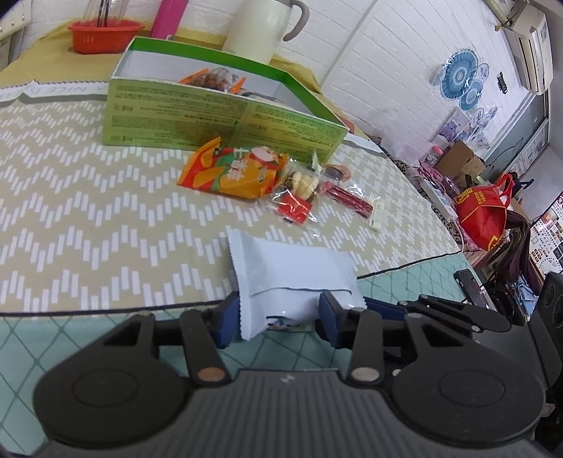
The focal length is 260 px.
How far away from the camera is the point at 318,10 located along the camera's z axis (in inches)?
22.01

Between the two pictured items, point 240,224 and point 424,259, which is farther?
point 424,259

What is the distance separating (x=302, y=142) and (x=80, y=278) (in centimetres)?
26.8

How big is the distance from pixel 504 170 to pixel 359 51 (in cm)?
264.9

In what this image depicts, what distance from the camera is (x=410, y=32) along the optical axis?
692 millimetres

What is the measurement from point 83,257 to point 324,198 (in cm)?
25.4

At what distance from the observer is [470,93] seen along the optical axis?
1064 millimetres

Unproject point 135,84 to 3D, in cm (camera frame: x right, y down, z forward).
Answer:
(-12.9, -12.5, 16.3)

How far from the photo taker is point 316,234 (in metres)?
0.256

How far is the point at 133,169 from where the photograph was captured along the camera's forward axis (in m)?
0.195

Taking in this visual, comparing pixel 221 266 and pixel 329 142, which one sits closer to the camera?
pixel 221 266

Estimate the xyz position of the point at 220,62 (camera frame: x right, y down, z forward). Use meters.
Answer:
(-0.114, -0.282, 0.351)

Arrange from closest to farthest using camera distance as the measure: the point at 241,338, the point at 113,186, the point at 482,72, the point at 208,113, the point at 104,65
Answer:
the point at 241,338 → the point at 113,186 → the point at 208,113 → the point at 104,65 → the point at 482,72

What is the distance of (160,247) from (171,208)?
1.55 inches

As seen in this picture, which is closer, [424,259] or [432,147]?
[424,259]

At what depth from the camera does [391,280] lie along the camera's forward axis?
0.267 m

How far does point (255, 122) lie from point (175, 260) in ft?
0.539

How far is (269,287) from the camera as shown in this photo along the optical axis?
0.511 ft

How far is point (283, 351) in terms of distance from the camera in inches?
6.27

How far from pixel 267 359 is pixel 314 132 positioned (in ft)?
0.821

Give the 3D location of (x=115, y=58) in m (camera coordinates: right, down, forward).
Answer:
(-0.330, -0.333, 0.328)

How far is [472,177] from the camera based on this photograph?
1371mm

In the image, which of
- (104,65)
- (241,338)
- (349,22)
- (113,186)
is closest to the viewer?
(241,338)
